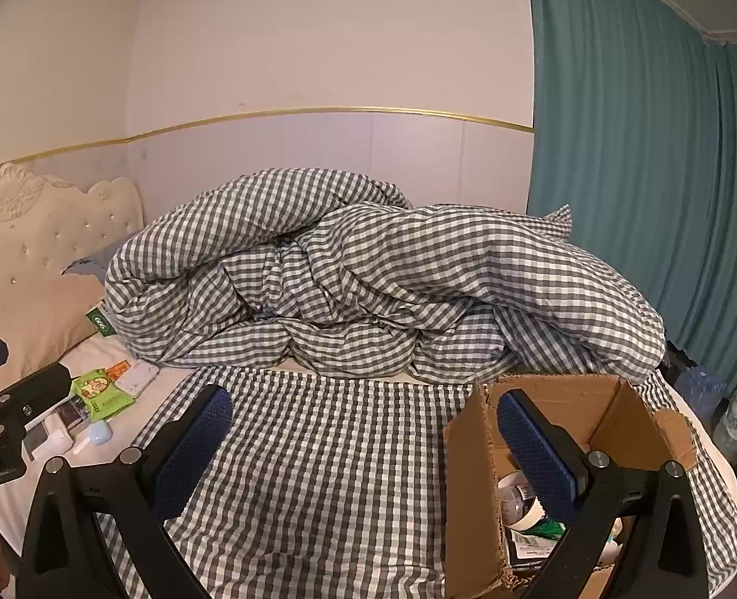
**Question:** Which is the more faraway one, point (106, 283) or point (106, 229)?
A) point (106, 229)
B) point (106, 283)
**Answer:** A

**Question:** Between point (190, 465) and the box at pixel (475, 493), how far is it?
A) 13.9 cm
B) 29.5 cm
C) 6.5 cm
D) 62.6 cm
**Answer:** B

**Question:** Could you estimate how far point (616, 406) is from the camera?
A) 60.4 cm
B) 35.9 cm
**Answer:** B

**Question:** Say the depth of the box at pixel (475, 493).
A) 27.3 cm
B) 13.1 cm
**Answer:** A

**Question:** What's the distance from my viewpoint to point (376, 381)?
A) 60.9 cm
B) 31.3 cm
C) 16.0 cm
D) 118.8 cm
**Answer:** A

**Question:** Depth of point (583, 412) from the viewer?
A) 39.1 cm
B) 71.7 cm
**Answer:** A

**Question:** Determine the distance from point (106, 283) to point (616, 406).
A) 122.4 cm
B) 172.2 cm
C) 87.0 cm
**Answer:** C

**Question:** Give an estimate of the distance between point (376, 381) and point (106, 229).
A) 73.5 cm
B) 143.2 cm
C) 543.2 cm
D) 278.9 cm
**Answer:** B

